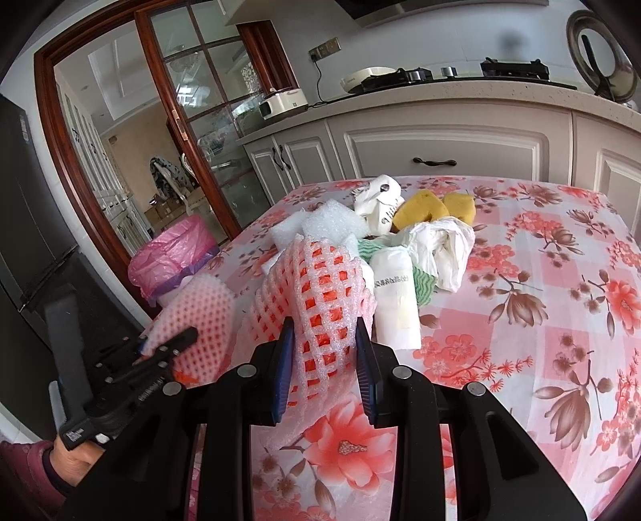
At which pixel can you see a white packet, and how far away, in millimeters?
(394, 296), 206 millimeters

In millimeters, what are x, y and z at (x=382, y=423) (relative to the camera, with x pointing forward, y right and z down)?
(63, 18, 49)

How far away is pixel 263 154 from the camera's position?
1.191 metres

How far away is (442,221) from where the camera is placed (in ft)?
0.757

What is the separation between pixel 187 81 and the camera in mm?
1045

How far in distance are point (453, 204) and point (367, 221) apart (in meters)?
0.128

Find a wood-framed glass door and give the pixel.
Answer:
(192, 132)

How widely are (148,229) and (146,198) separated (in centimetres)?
116.2

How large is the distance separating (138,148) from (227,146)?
179.34 inches

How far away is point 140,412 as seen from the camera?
48 millimetres

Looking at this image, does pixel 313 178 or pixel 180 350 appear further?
pixel 313 178

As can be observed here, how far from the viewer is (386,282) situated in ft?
0.696

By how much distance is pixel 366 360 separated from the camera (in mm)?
85

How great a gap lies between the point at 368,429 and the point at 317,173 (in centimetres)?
95.5

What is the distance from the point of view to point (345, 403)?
0.184 m

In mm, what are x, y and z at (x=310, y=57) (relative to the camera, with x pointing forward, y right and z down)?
(1138, -75, -1291)

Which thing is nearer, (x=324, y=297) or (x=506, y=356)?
(x=324, y=297)

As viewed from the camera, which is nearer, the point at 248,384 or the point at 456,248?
the point at 248,384

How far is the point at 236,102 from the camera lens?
1317 mm
